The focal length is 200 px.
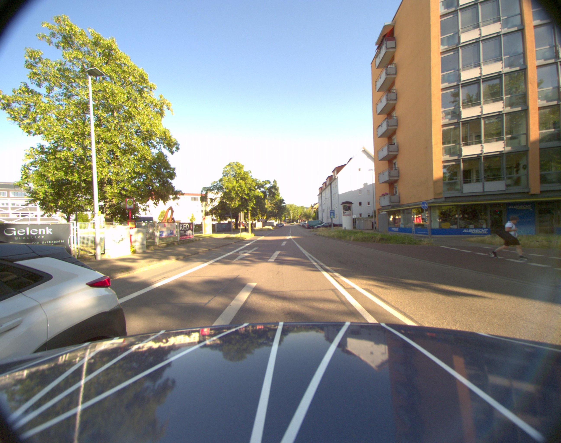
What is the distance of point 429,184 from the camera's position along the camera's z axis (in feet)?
53.9

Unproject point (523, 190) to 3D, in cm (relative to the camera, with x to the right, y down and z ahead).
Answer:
(1640, -222, 1334)

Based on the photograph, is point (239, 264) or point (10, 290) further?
point (239, 264)

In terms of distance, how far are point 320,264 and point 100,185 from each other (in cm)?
1728

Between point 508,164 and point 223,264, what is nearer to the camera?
point 223,264

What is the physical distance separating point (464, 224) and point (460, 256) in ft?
35.8

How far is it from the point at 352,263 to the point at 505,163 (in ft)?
54.0

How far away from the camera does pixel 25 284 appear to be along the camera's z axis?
4.66ft

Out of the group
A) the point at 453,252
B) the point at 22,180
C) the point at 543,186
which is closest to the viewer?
the point at 453,252

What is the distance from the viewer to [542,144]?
526 inches

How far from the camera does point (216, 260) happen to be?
9.66 meters

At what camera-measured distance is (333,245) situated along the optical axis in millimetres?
14216

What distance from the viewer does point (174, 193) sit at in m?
14.7

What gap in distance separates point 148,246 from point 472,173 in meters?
24.4

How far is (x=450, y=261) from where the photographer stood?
8.13m

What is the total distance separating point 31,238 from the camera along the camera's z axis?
7240 mm

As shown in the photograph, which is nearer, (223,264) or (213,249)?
(223,264)

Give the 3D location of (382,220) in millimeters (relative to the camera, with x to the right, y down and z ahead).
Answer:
(13137, -351, 25753)

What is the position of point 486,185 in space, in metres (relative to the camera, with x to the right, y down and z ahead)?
(14.56, -2.70, 14.04)

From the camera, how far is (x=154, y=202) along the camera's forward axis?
54.3 feet

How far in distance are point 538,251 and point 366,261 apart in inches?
346

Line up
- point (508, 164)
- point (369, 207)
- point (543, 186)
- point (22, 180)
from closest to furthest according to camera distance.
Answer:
point (22, 180), point (543, 186), point (508, 164), point (369, 207)

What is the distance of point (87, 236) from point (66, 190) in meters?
5.84
